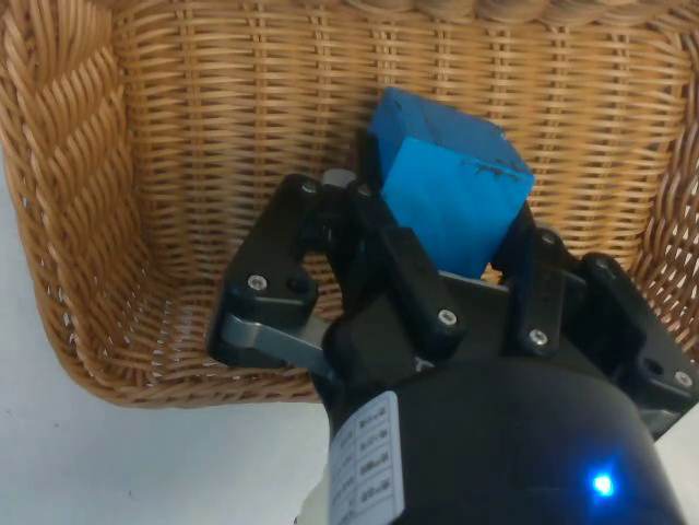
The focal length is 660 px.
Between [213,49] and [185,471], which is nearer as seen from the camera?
[213,49]

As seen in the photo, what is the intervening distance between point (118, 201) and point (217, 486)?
0.22 meters

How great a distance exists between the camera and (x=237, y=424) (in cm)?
39.0

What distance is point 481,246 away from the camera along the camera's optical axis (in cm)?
21.1

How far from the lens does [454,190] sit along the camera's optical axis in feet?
0.66

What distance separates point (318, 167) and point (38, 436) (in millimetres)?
233

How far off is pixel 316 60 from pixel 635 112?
0.462 ft

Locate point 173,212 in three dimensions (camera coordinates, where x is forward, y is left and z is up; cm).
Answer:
(29.3, 7.9, 2.7)

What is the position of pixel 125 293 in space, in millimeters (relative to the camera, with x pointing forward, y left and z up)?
(288, 98, -8)

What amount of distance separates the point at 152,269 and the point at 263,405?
11.7 centimetres

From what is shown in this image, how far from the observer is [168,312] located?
1.012 feet

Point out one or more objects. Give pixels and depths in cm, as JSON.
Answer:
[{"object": "blue cube", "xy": [449, 179], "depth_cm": 20.0}]

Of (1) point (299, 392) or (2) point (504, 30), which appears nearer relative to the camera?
(2) point (504, 30)

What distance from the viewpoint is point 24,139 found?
218 millimetres

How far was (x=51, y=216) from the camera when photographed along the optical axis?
233 mm

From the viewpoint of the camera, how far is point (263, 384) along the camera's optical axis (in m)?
0.29

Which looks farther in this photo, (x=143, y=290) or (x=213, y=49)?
(x=143, y=290)

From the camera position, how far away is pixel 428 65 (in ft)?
0.89
